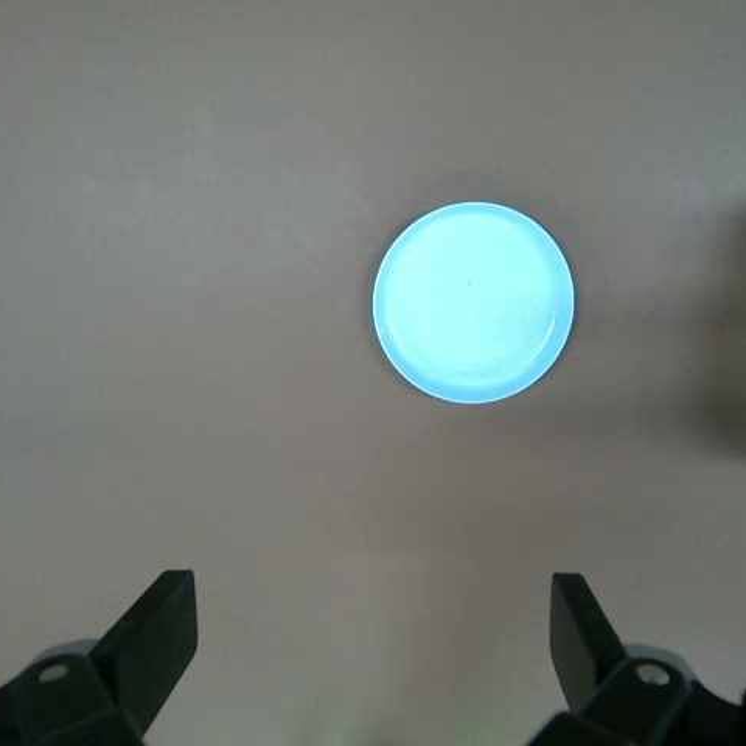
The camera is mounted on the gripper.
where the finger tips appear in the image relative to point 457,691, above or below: above
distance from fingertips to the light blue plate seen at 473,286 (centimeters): 43.8
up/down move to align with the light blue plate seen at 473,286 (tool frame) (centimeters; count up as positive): 11.4
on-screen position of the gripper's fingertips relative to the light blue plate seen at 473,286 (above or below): below
